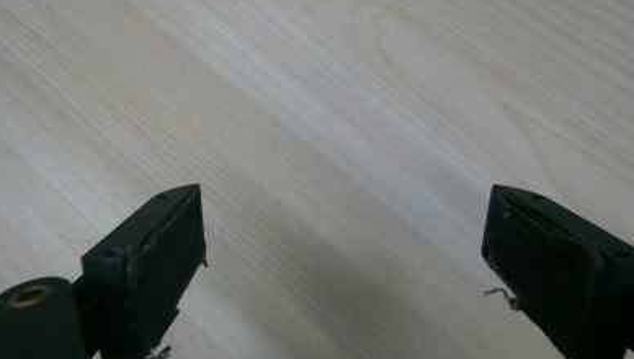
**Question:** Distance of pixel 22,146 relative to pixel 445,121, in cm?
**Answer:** 17.7

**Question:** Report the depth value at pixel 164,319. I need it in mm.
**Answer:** 75

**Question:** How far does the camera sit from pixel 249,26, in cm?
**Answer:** 16.2

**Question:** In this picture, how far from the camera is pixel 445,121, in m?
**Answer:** 0.153

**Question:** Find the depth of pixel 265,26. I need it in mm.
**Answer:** 162

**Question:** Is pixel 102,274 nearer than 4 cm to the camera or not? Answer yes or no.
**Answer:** No.

